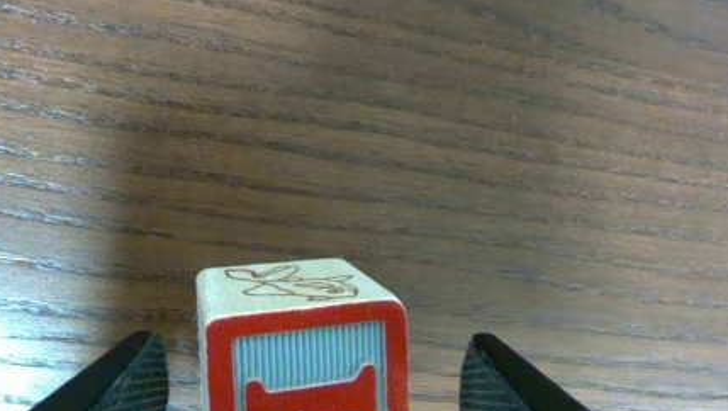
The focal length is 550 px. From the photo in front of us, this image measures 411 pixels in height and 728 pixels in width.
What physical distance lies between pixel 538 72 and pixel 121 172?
90mm

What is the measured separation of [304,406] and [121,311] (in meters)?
0.04

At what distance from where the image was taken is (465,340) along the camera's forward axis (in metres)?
0.12

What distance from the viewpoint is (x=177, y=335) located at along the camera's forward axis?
10.3 cm

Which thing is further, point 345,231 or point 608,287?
point 608,287

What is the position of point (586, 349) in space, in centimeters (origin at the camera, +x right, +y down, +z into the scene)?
(5.0, 3.3, 13.4)

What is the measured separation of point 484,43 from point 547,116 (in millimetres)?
22

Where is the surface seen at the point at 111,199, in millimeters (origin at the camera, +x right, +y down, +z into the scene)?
(-46, -1, 97)

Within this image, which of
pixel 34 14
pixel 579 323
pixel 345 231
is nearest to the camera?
pixel 34 14

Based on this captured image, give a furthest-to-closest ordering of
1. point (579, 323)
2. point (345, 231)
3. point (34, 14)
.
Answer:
point (579, 323) → point (345, 231) → point (34, 14)

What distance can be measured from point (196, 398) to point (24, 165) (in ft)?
0.18

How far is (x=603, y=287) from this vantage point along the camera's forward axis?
0.440 ft

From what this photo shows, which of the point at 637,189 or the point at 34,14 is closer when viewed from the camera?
the point at 34,14

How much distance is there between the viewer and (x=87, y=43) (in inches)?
3.66

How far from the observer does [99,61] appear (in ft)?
0.31

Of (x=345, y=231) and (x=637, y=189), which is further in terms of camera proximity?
(x=637, y=189)

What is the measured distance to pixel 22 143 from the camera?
91 mm

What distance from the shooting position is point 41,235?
94 mm

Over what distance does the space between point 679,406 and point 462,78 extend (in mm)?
98

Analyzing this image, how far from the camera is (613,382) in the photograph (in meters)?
0.14

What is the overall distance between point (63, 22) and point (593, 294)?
0.411ft

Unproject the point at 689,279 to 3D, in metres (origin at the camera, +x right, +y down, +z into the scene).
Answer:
(0.078, 0.017, 0.142)

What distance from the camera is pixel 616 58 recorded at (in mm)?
130
